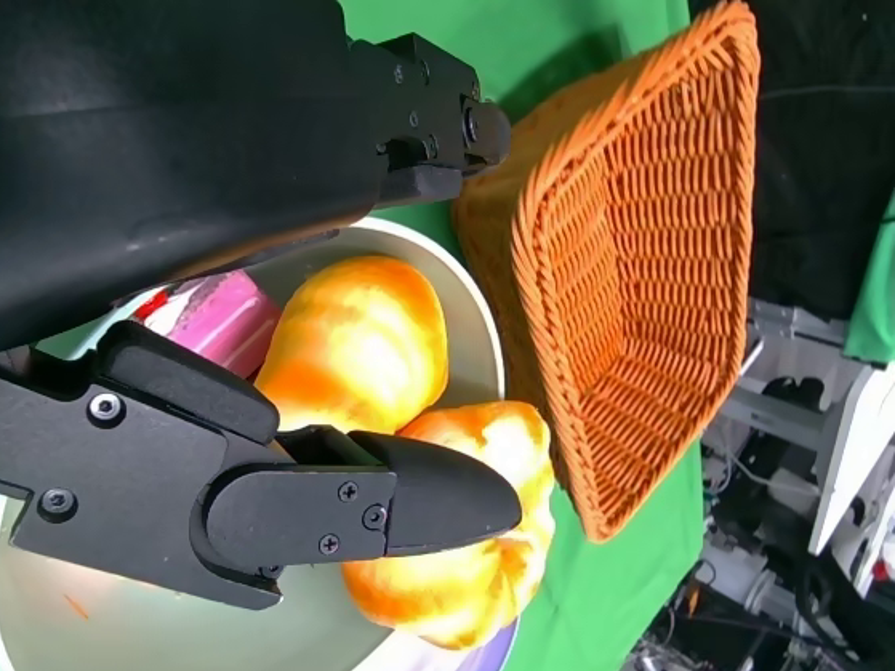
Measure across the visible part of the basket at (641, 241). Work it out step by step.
Physical size: about 28.6 cm
Opposite edges: (589, 538), (610, 68)
Size in the image = sqrt((610 - 589)^2 + (538 - 68)^2) = 470 px
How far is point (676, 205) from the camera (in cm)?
40.8
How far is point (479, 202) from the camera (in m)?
0.314
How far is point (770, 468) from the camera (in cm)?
171.6
